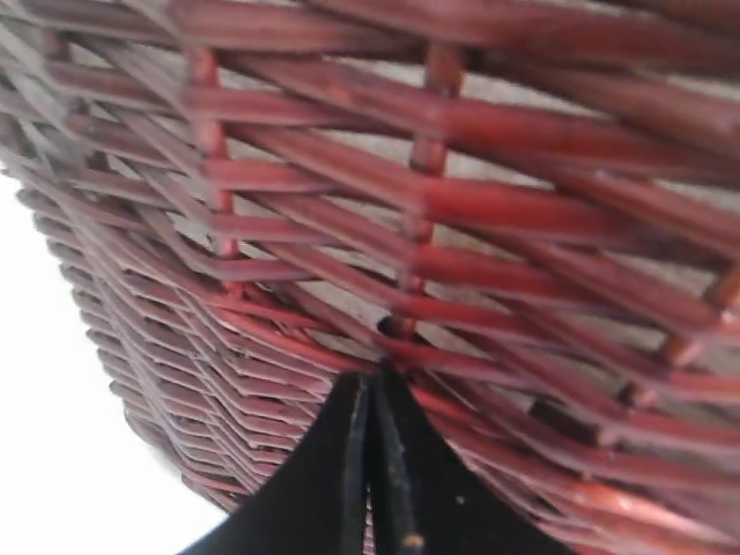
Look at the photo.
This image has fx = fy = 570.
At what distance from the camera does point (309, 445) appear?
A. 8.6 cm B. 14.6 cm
A
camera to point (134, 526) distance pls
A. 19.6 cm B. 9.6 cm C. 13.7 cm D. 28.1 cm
D
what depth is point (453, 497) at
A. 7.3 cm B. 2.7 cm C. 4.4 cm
A
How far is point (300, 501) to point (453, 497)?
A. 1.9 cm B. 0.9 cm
A
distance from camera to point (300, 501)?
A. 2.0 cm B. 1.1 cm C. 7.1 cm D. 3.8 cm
C
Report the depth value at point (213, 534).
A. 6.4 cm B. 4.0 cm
A
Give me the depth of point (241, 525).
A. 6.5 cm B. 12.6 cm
A
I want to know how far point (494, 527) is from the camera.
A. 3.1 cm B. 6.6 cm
B
